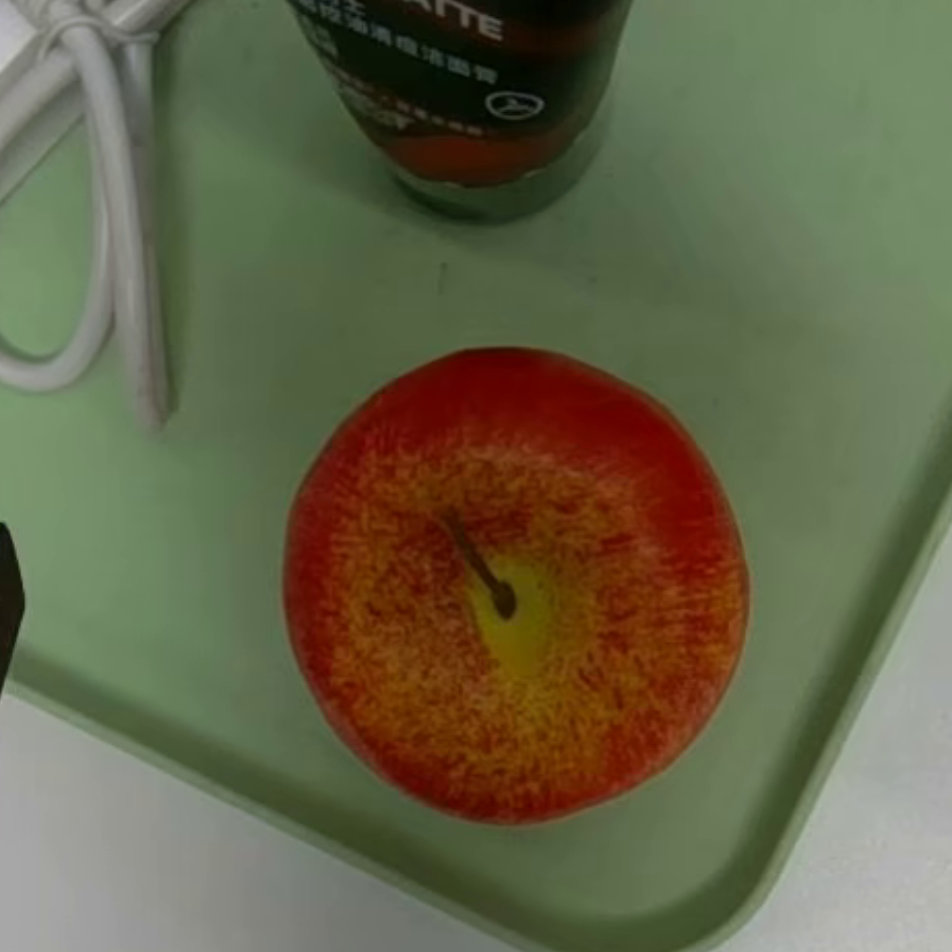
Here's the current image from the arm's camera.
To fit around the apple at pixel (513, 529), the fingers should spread 2.8 in.
